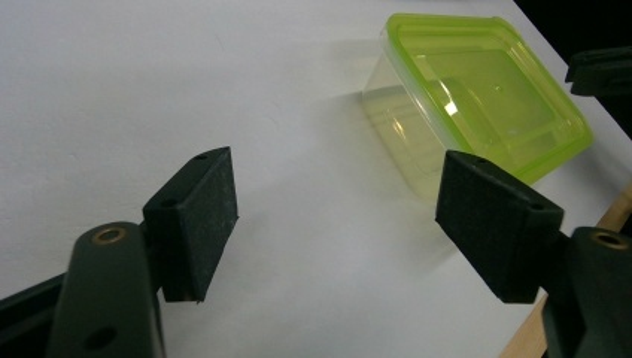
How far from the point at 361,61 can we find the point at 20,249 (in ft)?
0.68

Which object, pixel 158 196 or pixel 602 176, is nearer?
pixel 158 196

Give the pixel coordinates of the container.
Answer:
[477, 96]

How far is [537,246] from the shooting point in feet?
0.24

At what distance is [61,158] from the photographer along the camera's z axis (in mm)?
117

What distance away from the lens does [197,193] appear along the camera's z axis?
0.08 meters

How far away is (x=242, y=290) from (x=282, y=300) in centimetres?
1.7

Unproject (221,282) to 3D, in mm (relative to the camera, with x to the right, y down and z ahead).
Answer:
(-36, 39, 123)

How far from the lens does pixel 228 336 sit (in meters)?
0.12

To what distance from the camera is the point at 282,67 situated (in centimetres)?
19.1

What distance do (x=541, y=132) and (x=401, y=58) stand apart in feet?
0.39

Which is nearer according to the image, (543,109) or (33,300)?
(33,300)

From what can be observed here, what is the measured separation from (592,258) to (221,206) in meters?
0.09

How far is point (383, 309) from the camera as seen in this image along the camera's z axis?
0.15 meters

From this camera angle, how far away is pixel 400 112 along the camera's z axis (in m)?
0.19

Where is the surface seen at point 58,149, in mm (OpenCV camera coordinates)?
(-95, -11, 118)

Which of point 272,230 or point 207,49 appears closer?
point 272,230

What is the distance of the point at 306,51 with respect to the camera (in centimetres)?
20.8
